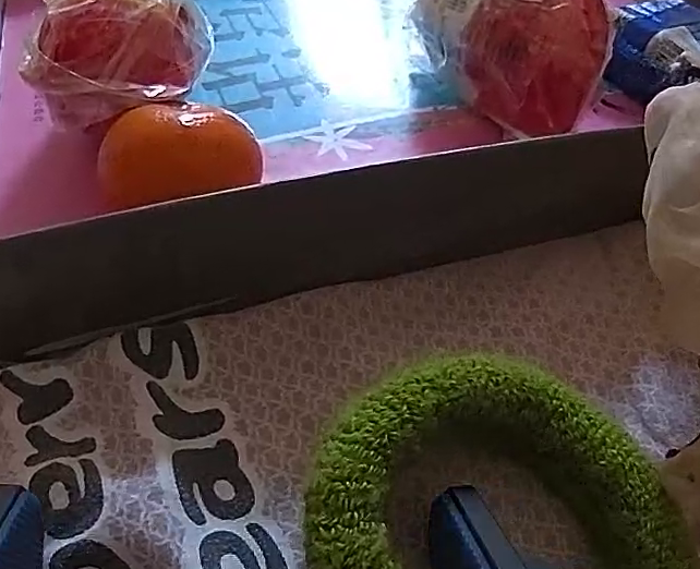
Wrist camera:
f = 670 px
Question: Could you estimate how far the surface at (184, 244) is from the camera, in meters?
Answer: about 0.138 meters

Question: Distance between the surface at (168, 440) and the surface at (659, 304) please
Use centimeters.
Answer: about 12.8 centimeters

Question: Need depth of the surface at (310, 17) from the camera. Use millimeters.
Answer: about 249 millimeters

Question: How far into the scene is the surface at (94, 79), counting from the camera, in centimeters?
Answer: about 15.4 centimeters

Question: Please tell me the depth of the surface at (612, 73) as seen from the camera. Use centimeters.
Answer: about 22.8 centimeters

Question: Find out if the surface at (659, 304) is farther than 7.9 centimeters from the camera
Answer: yes

